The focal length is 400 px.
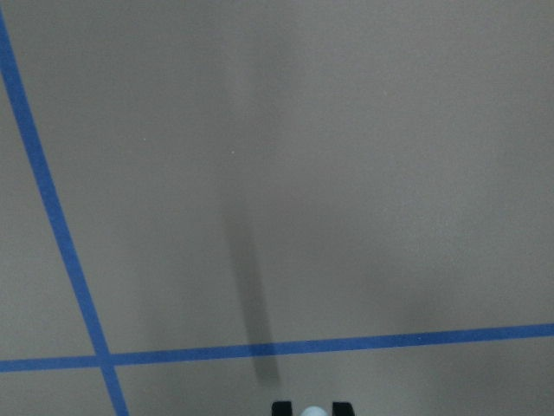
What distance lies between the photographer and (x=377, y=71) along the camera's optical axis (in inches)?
7.44

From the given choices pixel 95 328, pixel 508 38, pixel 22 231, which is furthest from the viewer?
pixel 95 328

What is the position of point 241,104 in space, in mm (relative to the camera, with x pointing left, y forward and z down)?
(18, 197, -50)

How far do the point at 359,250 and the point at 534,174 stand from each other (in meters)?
0.10

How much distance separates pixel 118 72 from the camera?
0.19 m

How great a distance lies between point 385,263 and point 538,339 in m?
0.11

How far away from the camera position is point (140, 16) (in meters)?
0.18

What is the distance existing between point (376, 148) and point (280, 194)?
5.5 centimetres

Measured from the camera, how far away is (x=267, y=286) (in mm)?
235

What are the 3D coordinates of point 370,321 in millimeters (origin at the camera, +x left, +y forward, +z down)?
(-57, 241, 70)

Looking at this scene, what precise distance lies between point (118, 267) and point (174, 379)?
8.8cm

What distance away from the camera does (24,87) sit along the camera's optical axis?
0.20 metres

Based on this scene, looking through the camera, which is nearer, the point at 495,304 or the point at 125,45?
the point at 125,45

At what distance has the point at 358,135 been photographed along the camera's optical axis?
201 millimetres

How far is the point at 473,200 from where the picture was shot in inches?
8.29

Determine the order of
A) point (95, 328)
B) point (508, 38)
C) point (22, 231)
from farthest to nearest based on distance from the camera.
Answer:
1. point (95, 328)
2. point (22, 231)
3. point (508, 38)

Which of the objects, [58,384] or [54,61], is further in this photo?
[58,384]

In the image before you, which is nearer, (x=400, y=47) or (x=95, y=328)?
(x=400, y=47)

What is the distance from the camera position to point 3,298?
246mm

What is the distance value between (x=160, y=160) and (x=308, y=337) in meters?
0.14

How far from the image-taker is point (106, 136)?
0.21m

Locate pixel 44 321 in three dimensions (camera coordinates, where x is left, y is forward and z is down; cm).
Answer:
(14.7, 25.1, 7.3)

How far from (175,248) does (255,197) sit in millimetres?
56
